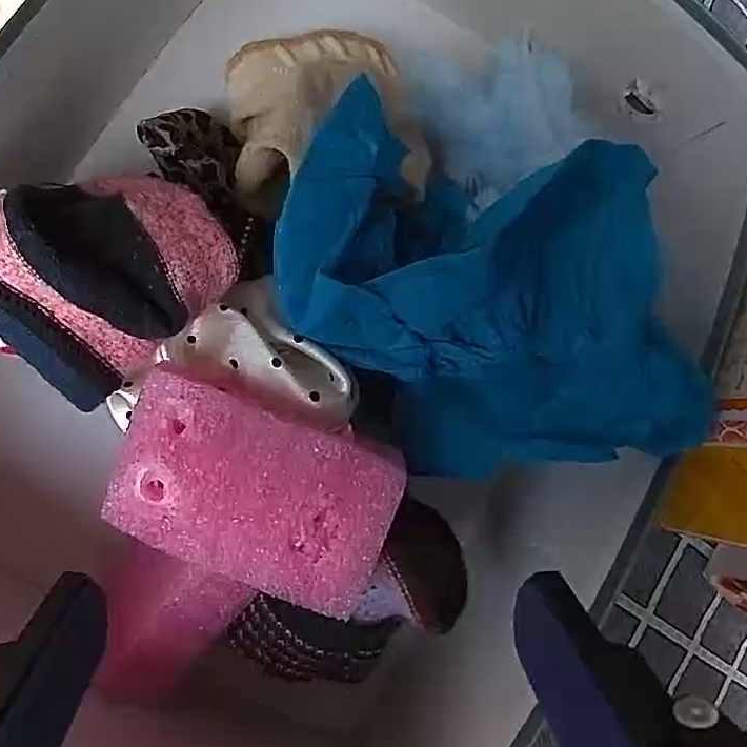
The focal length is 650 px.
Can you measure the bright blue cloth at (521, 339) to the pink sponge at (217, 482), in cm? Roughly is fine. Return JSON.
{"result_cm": 8}
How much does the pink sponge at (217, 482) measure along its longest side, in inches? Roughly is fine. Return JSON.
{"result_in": 3}
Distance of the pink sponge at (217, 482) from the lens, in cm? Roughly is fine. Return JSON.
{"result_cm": 16}
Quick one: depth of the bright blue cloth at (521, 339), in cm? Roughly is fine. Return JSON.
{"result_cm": 16}
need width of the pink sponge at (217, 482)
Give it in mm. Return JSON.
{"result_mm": 43}
